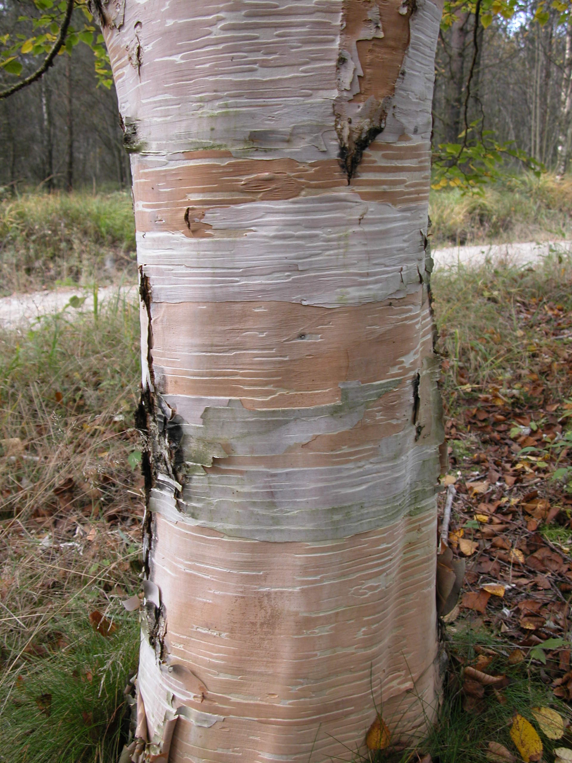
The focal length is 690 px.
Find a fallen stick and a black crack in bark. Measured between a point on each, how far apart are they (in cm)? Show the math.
Fallen stick: pixel (447, 516), depth ≈ 141.2 cm
Black crack in bark: pixel (155, 435), depth ≈ 80.0 cm
Difference across the image ≈ 52.6 cm
Depth difference = 141.2 − 80.0 = 61.2 cm
Straight-line distance = √(difference across the image² + depth difference²) = √(52.6² + 61.2²) = 80.7 cm
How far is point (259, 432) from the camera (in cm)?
75.0
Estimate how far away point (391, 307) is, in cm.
77.3
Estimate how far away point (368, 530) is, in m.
0.791
